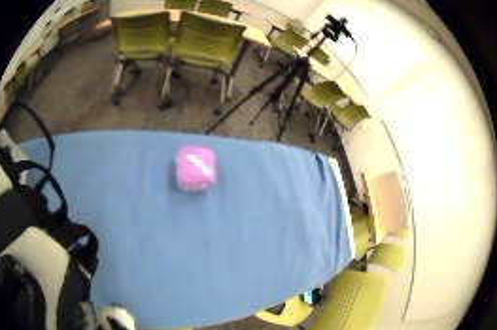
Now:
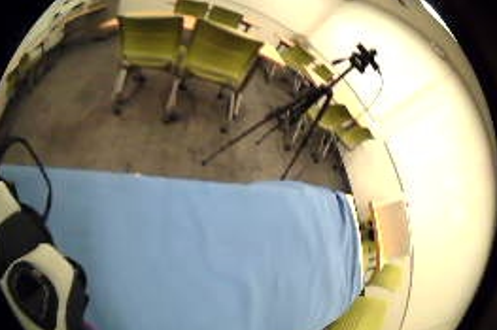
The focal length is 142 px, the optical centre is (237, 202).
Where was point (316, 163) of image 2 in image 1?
[313, 142]
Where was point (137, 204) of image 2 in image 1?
[124, 151]
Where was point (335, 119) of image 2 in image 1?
[328, 97]
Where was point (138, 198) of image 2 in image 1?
[126, 147]
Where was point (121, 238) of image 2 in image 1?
[110, 175]
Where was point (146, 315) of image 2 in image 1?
[119, 237]
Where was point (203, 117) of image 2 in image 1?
[197, 102]
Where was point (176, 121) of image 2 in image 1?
[171, 107]
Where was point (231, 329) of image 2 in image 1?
[193, 260]
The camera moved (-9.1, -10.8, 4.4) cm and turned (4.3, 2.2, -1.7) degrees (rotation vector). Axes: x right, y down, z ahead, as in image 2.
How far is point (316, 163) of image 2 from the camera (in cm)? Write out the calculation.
In image 1: (313, 142)
Lens distortion: too large to triangulate
Depth ~ 173.9 cm
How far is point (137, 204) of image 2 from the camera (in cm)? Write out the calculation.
In image 1: (124, 151)
Lens distortion: too large to triangulate
Depth ~ 21.1 cm
